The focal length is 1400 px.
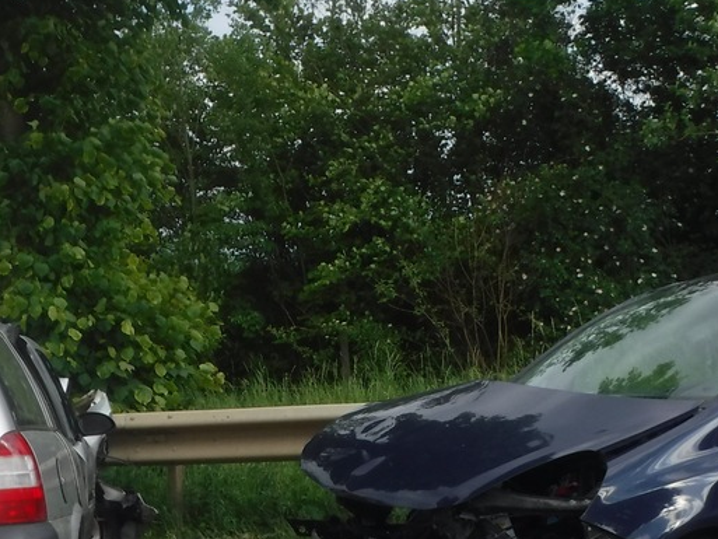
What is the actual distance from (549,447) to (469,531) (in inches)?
15.1

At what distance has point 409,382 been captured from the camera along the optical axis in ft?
34.1

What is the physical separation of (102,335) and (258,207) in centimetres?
1152

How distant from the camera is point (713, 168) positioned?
19.2 meters

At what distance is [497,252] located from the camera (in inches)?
779

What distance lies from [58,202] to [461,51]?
11.2 m

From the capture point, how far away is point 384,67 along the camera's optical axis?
22788 millimetres

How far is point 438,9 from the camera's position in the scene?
23372mm

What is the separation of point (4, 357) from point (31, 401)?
222 millimetres

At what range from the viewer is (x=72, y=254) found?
11.5 metres

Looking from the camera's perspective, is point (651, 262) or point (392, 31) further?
point (392, 31)

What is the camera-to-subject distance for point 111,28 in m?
12.5

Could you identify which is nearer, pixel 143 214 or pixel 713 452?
pixel 713 452

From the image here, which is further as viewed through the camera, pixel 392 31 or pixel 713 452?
pixel 392 31

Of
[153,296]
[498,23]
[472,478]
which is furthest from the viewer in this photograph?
[498,23]

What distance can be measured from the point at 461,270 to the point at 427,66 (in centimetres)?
386

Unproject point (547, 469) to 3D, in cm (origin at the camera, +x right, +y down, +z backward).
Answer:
(63, 67, -466)

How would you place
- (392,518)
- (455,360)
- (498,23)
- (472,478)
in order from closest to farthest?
(472,478), (392,518), (455,360), (498,23)

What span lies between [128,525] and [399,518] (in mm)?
2827

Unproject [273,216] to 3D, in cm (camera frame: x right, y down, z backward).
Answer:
(-139, -85, -2284)

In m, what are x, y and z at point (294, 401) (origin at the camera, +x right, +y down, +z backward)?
(-0.47, 0.95, -10.05)

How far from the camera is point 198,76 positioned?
947 inches

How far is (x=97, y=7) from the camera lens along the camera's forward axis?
12.3 metres
